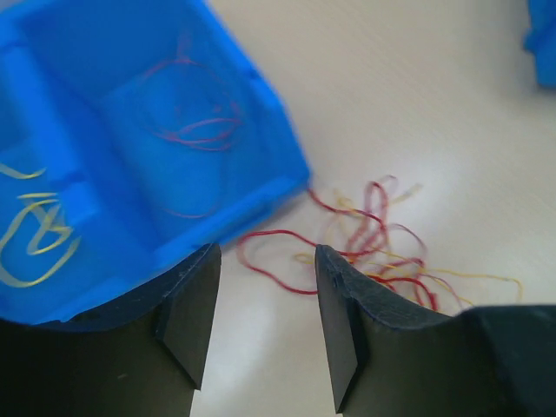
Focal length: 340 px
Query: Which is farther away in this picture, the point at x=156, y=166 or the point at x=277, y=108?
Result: point at x=156, y=166
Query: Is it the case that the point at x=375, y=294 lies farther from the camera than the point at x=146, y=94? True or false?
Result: False.
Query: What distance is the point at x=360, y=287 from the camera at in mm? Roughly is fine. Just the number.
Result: 93
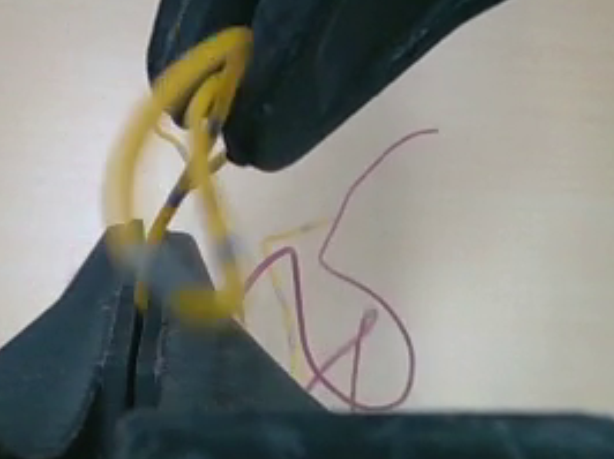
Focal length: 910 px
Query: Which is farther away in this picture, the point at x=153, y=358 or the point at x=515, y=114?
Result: point at x=515, y=114
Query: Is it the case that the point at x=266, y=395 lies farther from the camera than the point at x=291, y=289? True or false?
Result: False.
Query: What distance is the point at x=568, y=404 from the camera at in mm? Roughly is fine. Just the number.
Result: 340
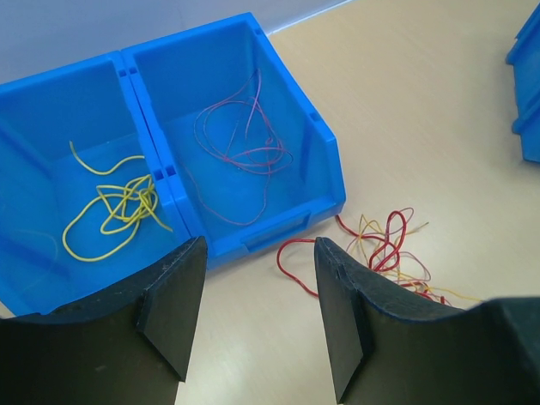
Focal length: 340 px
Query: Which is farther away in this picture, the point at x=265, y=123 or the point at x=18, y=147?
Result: point at x=265, y=123
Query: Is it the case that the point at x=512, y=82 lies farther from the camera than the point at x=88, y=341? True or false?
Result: True.
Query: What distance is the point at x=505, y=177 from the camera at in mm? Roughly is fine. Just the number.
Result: 405
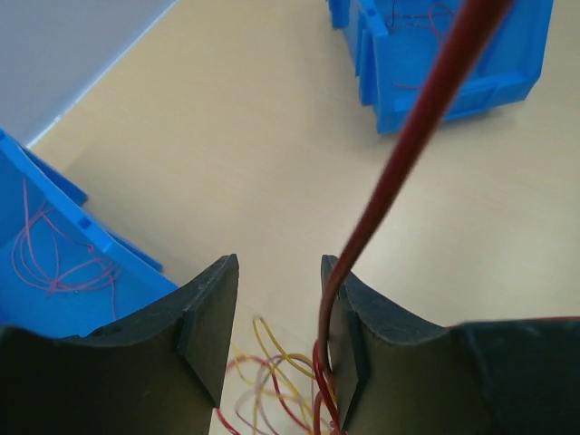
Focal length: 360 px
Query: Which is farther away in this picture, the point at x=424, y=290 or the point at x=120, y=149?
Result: point at x=120, y=149
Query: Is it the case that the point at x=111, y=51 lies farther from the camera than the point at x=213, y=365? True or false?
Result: True.
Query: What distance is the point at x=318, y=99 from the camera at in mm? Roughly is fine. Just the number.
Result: 416
